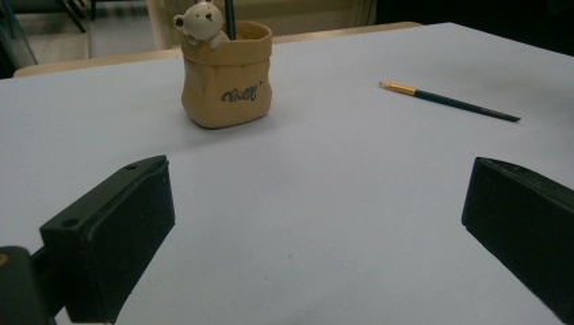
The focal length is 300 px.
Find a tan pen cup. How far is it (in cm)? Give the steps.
Location: (226, 96)
Endpoints: (226, 41), (226, 126)
Span in the image = 126 - 41 = 85 px
Real span ≈ 7.2 cm
Depth = focal length × real span / span in the image = 300 × 7.2 / 85 = 25.4 cm
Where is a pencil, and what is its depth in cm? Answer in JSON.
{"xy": [391, 85], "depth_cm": 35.3}
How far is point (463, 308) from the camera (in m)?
0.153
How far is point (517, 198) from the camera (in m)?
0.075
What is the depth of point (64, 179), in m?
0.211
